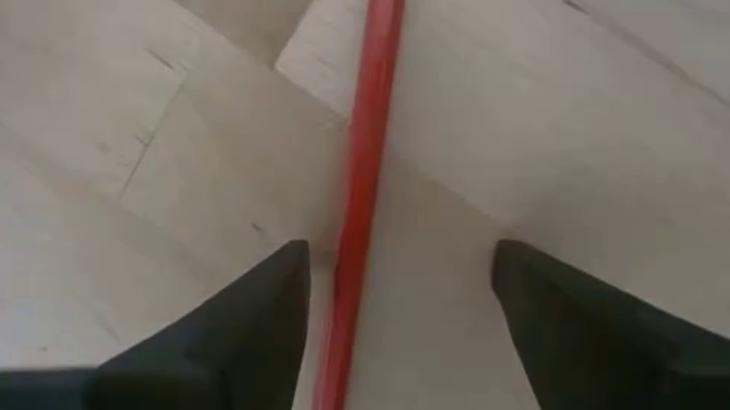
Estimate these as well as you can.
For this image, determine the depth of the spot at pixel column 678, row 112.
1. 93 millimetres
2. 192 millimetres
1
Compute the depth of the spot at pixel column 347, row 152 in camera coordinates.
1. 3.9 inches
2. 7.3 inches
1
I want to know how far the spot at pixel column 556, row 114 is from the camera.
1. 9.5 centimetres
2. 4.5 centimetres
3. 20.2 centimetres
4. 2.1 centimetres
1
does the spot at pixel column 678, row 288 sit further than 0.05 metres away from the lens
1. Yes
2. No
1
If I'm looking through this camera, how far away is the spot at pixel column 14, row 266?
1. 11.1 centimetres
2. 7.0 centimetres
1
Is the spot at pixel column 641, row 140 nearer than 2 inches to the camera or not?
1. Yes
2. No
2
